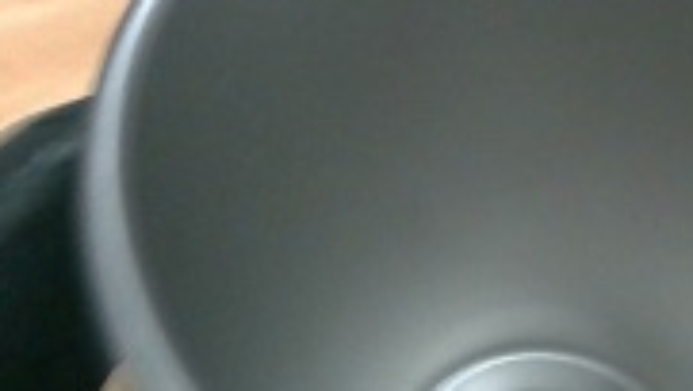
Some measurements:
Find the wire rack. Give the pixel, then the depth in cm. can't see any wire rack
